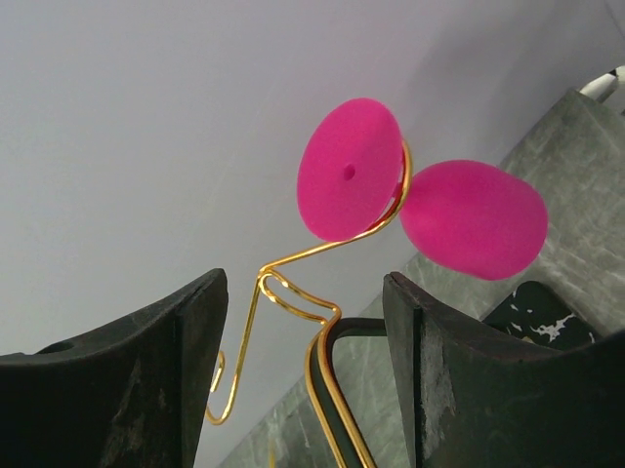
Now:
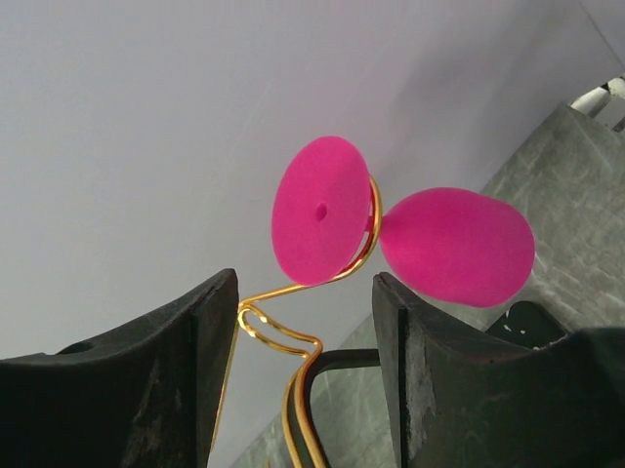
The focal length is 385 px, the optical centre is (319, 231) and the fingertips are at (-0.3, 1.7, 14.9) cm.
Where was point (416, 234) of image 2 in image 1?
[437, 203]
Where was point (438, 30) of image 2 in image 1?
[455, 10]
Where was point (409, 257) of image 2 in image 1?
[429, 227]
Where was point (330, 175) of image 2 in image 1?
[360, 137]
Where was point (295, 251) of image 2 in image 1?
[321, 209]
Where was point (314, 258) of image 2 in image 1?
[341, 216]
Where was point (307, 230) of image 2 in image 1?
[334, 190]
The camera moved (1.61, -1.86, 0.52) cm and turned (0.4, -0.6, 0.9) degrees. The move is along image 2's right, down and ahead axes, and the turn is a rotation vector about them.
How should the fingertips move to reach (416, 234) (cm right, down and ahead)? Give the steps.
Match in image 1: (437, 203)
Lens distortion: small
With the camera's turn undone = (437, 203) rotated by (-0.4, 0.6, -0.9) degrees = (441, 204)
Disparity in y = 204 - 234 = -30 px
Pixels from centre = 204 - 231 = -27 px
Depth = (focal length * move down - pixels from centre * move ahead) / disparity = (385 * (-1.86) - (-27) * 0.52) / (-30) = (-716.1 - (-14.04)) / (-30) = -702.06 / (-30) = 23.4 cm
Right of the camera = (x - centre x) * depth / focal length = (416 - 319) * 23.4 / 385 = 5.9 cm
Down from the camera = (y - centre y) * depth / focal length = (234 - 231) * 23.4 / 385 = 0.2 cm
Offset = (right, down, depth) - fingertips = (5.9, 0.2, 23.4) - (-0.3, 1.7, 14.9) = (6.2, -1.5, 8.5) cm
Would closing now pinch that exact spot? no
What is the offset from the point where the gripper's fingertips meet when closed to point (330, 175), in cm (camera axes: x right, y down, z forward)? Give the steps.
Match in image 1: (360, 137)
Lens distortion: small
With the camera's turn undone = (360, 137) rotated by (-0.4, 0.6, -0.9) degrees = (363, 139)
Disparity in y = 139 - 175 = -36 px
Pixels from centre = 139 - 231 = -92 px
Depth = (focal length * move down - pixels from centre * move ahead) / disparity = (385 * (-1.86) - (-92) * 0.52) / (-36) = (-716.1 - (-47.84)) / (-36) = -668.26 / (-36) = 18.6 cm
Right of the camera = (x - centre x) * depth / focal length = (330 - 319) * 18.6 / 385 = 0.5 cm
Down from the camera = (y - centre y) * depth / focal length = (175 - 231) * 18.6 / 385 = -2.7 cm
Offset = (right, down, depth) - fingertips = (0.5, -2.7, 18.6) - (-0.3, 1.7, 14.9) = (0.8, -4.4, 3.7) cm
Would closing now pinch that exact spot? no
